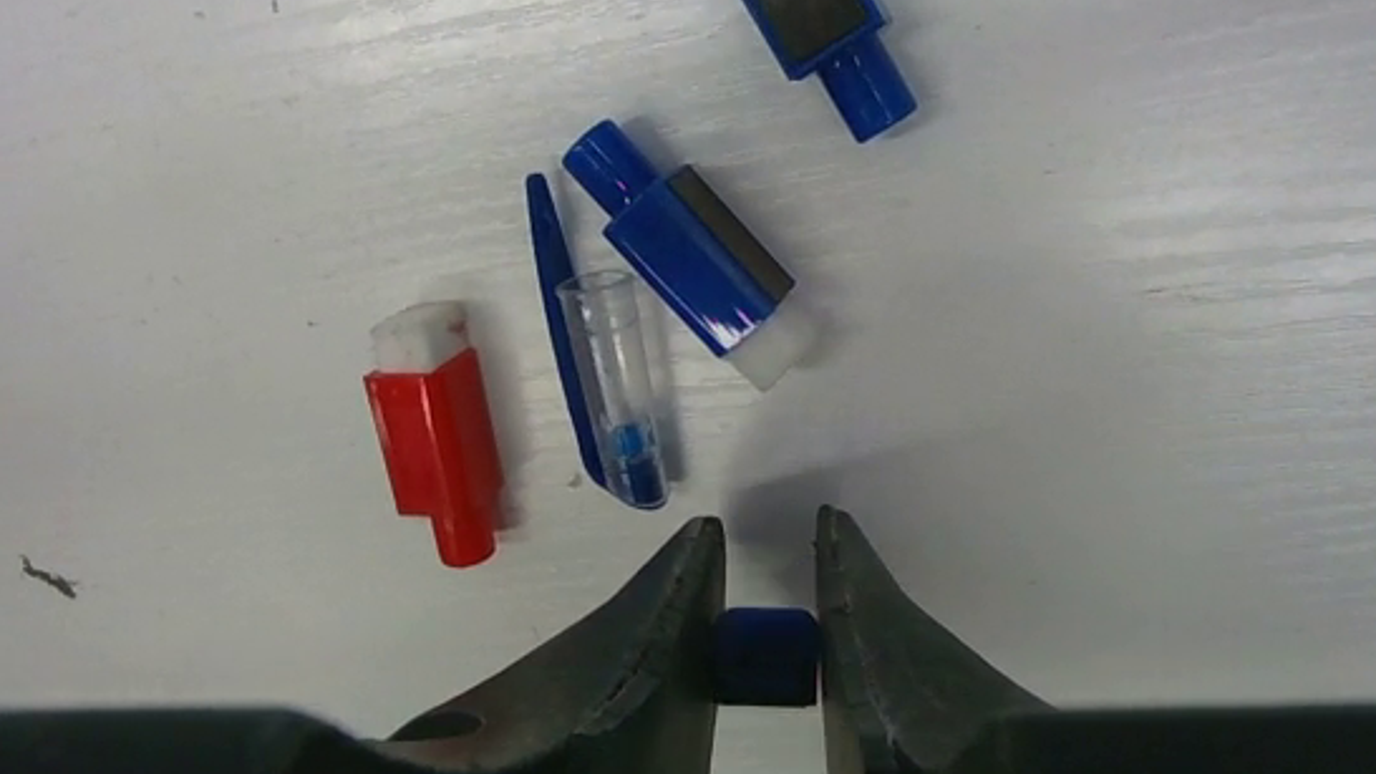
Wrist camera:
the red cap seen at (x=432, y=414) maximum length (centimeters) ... 4
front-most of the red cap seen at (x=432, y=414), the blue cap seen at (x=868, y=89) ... blue cap
